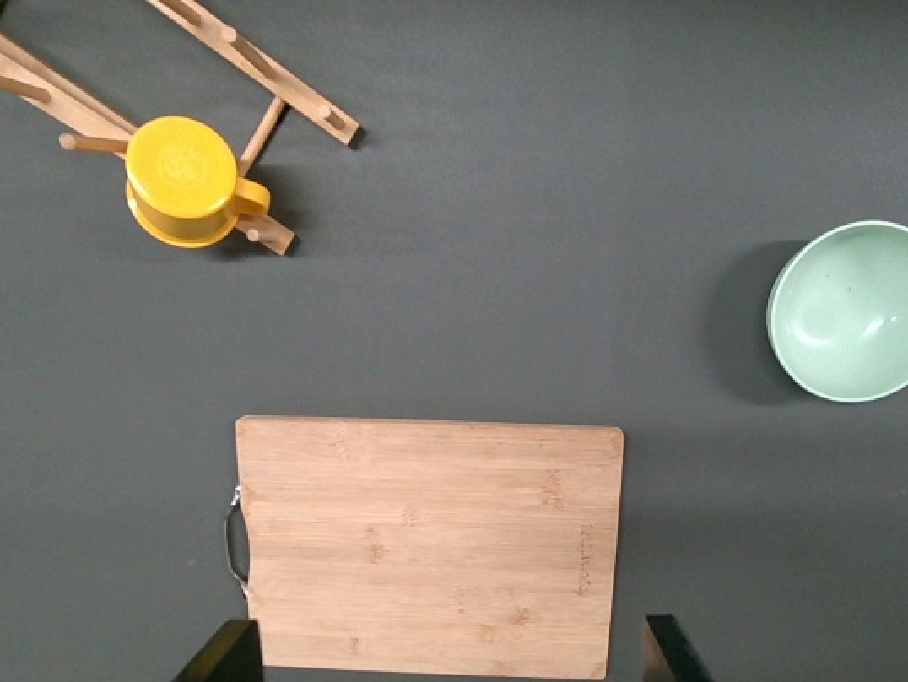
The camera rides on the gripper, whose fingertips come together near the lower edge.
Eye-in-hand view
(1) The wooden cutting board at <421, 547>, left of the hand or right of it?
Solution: left
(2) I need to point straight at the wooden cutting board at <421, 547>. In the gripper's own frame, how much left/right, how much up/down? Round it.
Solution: left 0.06 m, down 0.09 m
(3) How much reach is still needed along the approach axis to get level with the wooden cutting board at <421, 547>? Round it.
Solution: 0.41 m
